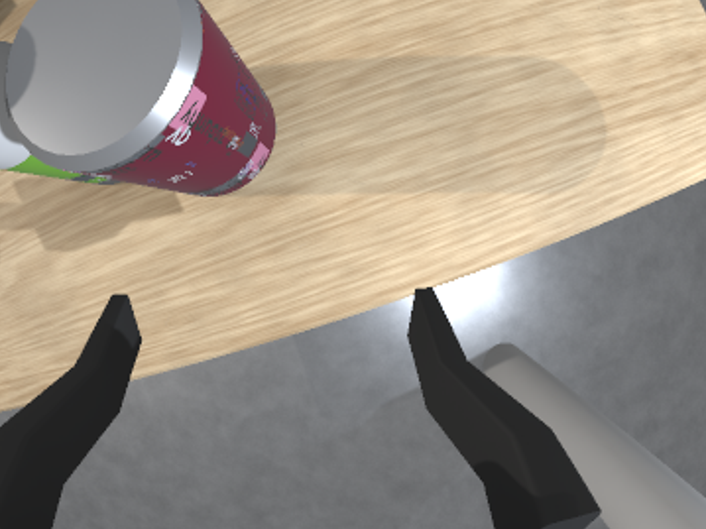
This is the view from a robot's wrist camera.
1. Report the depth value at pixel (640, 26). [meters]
0.217 m
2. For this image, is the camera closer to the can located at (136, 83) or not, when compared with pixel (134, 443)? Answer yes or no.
yes
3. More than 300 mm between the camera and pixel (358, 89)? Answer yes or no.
no
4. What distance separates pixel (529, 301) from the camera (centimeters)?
95.1 cm
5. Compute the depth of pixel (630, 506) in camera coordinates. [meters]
0.370 m
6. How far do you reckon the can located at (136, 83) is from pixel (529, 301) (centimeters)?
95.9 cm
